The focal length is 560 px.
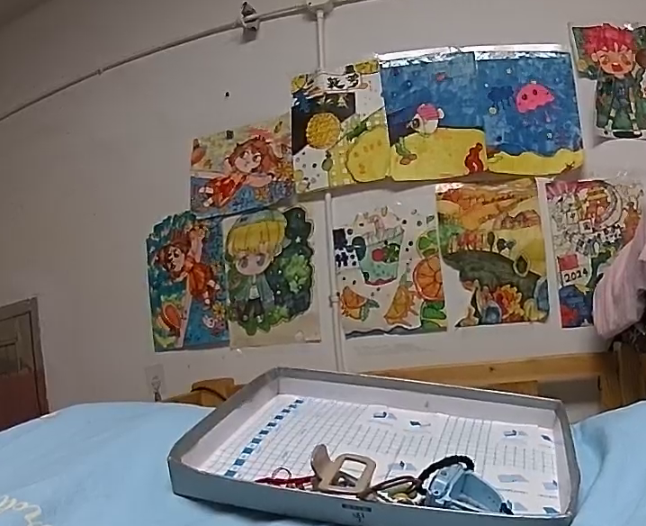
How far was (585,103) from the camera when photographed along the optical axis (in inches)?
51.46

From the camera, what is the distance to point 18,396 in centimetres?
168.4

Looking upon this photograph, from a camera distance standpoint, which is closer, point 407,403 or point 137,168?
point 407,403

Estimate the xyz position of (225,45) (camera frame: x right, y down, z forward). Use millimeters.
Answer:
(-319, -671, 1592)

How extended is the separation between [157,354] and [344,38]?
1.020 meters

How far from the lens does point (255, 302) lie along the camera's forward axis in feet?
4.815

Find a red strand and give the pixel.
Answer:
(282, 477)

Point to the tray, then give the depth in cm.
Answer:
(228, 476), 47.7 cm

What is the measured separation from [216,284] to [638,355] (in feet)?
3.569

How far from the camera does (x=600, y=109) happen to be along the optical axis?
1.295 metres

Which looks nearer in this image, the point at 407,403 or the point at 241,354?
the point at 407,403

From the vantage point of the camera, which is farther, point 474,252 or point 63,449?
point 474,252

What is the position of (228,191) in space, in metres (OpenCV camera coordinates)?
(-0.266, -0.205, 1.525)

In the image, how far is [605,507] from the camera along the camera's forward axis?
35.2cm

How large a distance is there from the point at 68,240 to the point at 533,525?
5.466ft

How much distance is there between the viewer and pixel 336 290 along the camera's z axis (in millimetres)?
1414

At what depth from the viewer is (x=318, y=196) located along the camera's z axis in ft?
4.772

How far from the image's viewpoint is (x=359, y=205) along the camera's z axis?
56.02 inches

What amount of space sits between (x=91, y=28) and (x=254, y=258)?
1135mm
